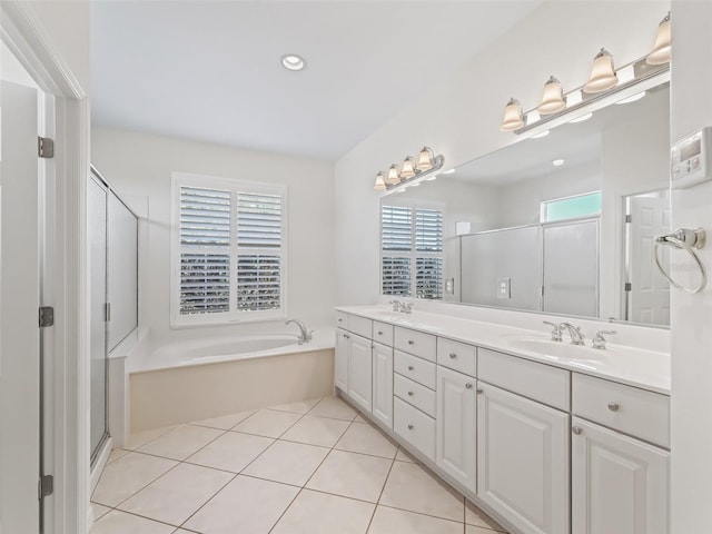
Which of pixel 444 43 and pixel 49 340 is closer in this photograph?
pixel 49 340

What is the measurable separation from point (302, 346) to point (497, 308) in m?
1.87

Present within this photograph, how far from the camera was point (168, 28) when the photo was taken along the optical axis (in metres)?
1.94

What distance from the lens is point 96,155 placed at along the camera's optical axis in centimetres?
322

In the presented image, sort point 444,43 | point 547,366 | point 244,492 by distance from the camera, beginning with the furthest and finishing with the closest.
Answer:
point 444,43, point 244,492, point 547,366

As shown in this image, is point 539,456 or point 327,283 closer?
point 539,456

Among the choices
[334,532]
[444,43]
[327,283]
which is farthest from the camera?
[327,283]

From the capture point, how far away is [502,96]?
201 cm

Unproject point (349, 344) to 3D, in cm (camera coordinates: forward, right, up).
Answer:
(284, -5, -66)

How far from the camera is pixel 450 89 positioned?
2.41m

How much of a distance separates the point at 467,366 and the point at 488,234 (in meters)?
0.95

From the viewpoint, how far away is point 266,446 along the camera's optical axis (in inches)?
88.4

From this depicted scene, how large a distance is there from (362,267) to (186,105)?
2.19m

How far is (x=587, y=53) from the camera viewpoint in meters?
1.56

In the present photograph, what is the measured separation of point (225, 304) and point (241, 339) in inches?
17.5

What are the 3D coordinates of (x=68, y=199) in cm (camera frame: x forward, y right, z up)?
(133, -115, 27)

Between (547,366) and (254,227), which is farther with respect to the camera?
(254,227)

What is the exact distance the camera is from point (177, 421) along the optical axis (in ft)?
8.40

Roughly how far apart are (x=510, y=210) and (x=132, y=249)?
10.6 feet

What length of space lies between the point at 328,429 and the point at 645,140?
2.50 meters

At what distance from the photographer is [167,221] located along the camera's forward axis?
3.48 meters

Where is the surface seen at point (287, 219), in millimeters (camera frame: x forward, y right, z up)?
(4062, -837, 578)

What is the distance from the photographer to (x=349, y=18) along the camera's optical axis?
1882 millimetres
